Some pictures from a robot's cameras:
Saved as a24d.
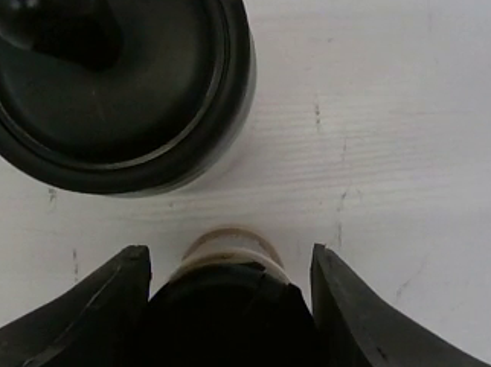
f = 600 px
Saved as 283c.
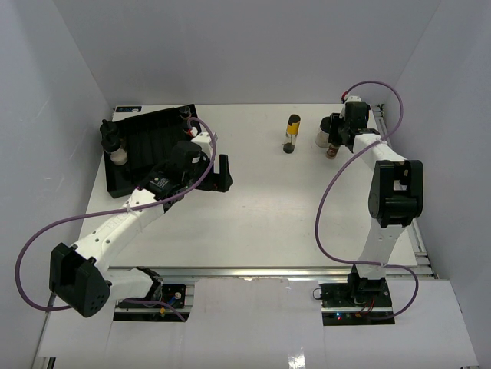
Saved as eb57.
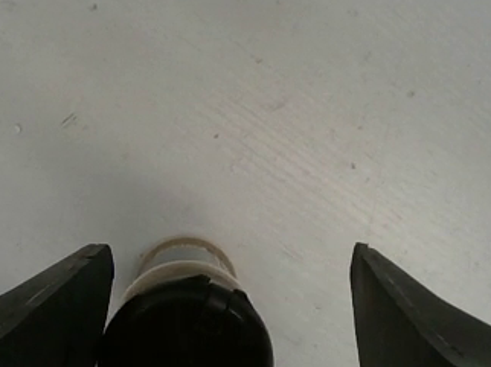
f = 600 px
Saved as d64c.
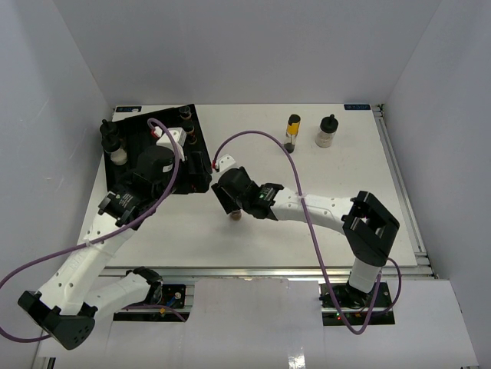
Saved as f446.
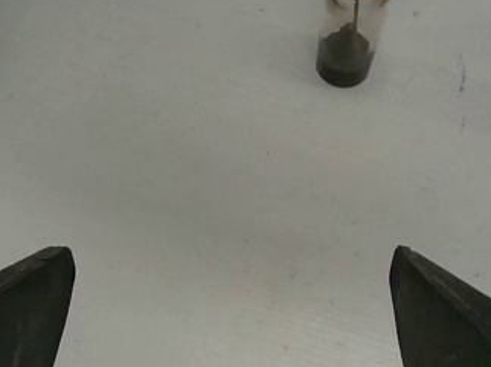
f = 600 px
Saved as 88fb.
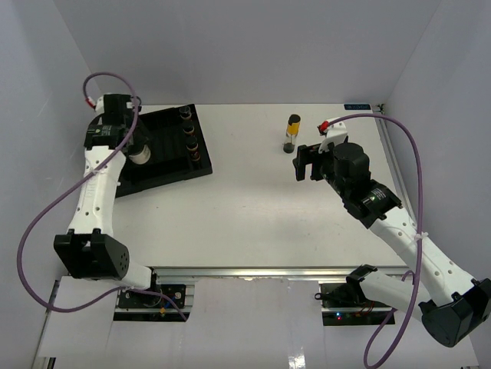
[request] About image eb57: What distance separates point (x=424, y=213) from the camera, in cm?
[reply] 24.9
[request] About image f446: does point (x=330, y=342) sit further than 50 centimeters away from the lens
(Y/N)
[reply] N
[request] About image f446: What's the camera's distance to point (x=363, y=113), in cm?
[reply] 44.9
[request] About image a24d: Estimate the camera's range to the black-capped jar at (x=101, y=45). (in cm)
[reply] 10.5
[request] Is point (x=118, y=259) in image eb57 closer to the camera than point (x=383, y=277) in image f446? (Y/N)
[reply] Y
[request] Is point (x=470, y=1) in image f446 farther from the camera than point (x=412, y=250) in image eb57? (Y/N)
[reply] Y
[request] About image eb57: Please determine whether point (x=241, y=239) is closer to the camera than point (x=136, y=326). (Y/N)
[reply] N
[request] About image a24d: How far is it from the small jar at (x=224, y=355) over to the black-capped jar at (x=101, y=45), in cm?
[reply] 6.3
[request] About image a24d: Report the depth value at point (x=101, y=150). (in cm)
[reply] 12.4
